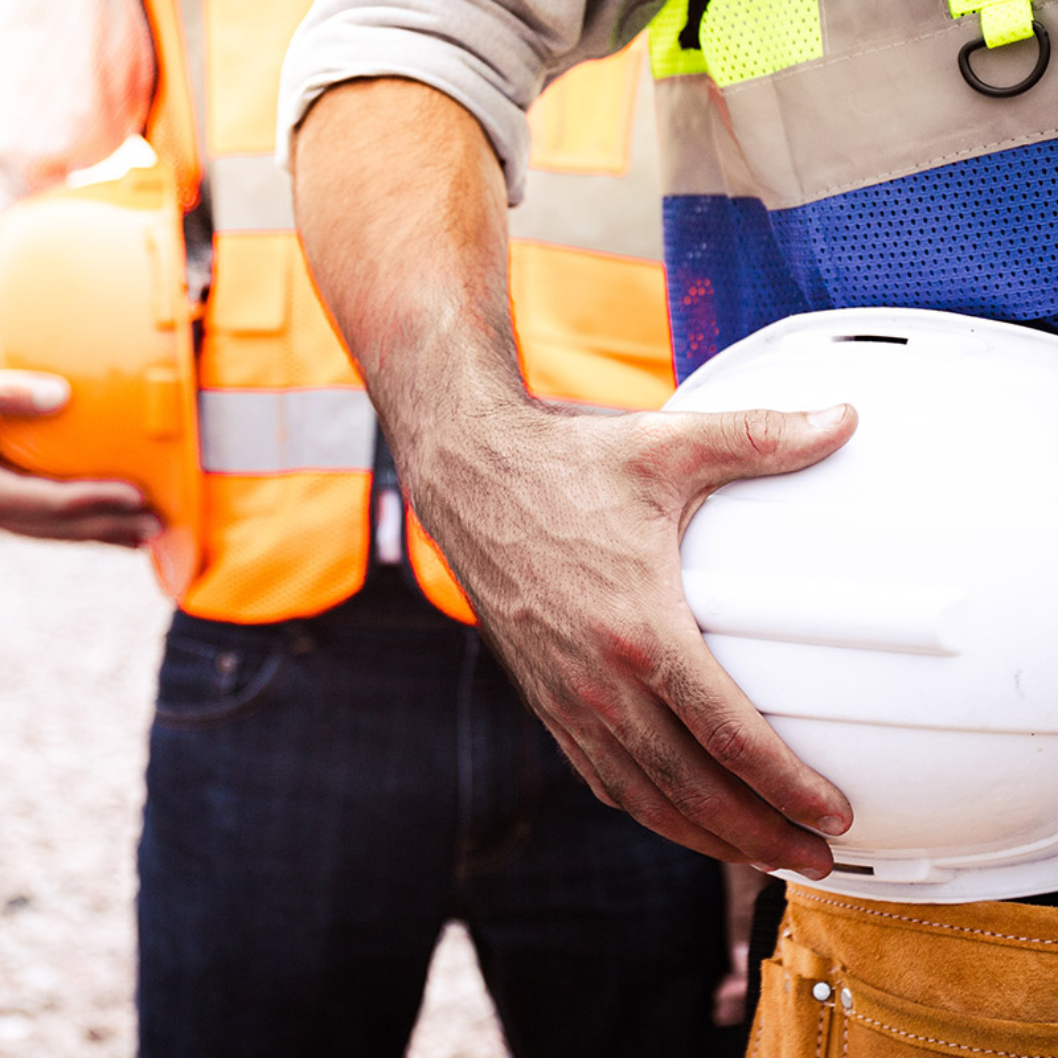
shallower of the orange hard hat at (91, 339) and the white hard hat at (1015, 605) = the white hard hat
